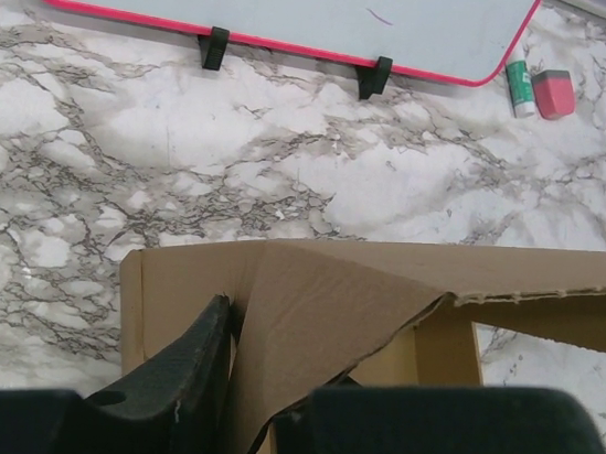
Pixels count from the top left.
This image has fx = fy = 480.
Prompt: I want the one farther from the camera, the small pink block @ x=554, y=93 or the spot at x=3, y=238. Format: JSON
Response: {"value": "small pink block @ x=554, y=93"}

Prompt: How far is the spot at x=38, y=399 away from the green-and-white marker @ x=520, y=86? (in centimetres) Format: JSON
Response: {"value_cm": 59.6}

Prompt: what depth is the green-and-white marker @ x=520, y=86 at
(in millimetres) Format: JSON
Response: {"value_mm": 544}

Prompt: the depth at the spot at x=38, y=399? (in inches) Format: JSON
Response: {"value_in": 1.3}

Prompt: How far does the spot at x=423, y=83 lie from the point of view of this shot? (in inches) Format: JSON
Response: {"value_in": 19.4}

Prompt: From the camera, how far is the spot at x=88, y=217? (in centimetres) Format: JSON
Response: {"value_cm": 31.7}

